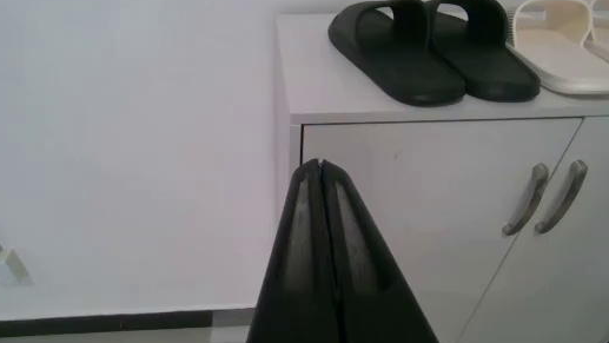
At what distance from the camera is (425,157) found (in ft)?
0.862

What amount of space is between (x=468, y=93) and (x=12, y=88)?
1.520 ft

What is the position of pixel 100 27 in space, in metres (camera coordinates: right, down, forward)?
(-0.213, -0.150, 0.394)

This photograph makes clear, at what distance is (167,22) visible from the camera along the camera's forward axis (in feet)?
1.317

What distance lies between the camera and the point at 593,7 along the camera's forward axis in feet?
1.064

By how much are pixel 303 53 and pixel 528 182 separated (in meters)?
0.198

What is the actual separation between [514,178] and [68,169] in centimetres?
49.8

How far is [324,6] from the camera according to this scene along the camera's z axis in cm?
41.5

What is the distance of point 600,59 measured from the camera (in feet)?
0.953

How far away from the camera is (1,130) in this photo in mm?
439

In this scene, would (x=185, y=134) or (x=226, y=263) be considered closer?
(x=185, y=134)

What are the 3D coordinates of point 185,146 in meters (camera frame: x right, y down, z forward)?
(-0.152, -0.031, 0.481)

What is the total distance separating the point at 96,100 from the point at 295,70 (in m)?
0.282

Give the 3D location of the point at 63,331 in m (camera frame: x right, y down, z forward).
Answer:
(-0.442, 0.292, 0.661)

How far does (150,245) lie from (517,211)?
49.1 cm

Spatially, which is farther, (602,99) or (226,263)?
(226,263)

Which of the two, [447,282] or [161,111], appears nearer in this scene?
[447,282]

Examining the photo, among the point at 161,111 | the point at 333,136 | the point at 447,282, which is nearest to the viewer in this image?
the point at 333,136

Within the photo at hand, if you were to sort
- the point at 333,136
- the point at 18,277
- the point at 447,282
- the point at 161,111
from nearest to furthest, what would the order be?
the point at 333,136 < the point at 447,282 < the point at 161,111 < the point at 18,277

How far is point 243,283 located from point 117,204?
0.819ft

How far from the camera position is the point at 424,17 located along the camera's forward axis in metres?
0.300

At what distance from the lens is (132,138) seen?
46.7 centimetres

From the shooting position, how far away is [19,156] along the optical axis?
46.0 centimetres
